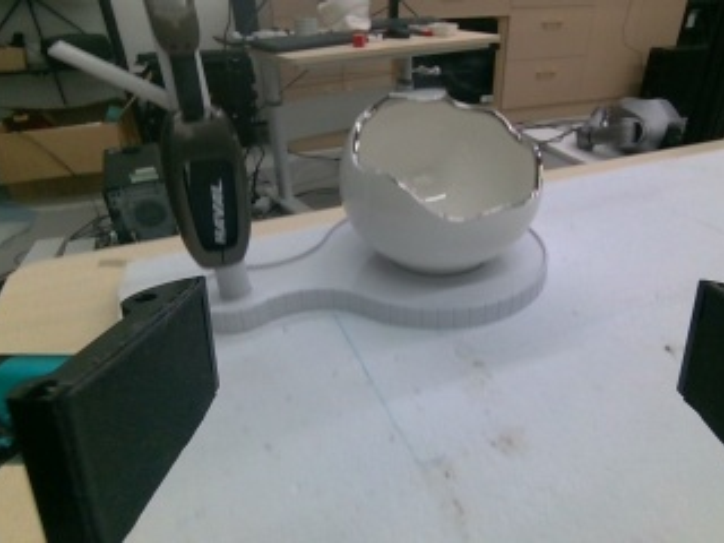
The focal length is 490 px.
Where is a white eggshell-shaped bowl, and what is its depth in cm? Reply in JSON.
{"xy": [440, 164], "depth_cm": 37.1}
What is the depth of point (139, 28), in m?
2.55
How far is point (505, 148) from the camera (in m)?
0.35
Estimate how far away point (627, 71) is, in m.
2.99
